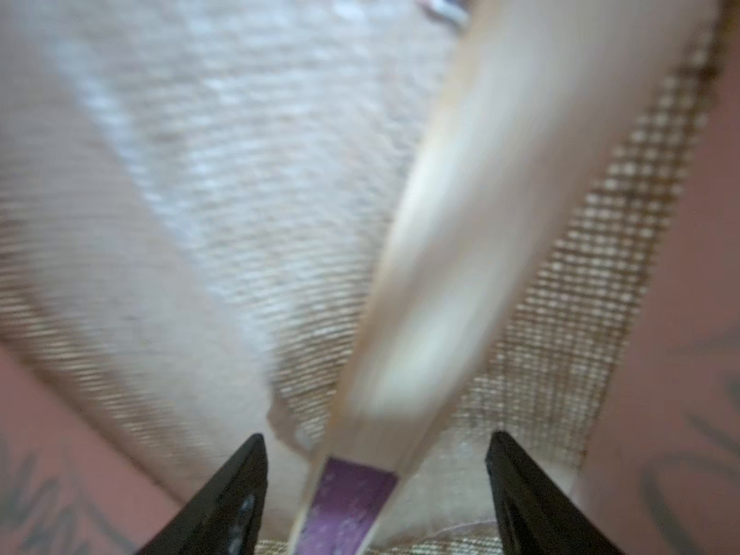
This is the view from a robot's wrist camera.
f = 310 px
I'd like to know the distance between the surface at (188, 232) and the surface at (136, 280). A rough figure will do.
Approx. 2 centimetres
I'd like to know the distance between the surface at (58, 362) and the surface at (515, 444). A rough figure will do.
Approx. 14 centimetres
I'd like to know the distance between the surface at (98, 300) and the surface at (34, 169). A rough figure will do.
Approx. 3 centimetres
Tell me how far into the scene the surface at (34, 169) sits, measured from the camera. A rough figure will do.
Approx. 7 centimetres
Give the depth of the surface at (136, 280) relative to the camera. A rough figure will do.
Approx. 8 centimetres
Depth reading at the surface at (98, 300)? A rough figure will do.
Approx. 9 centimetres
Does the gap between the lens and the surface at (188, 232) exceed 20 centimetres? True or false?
False
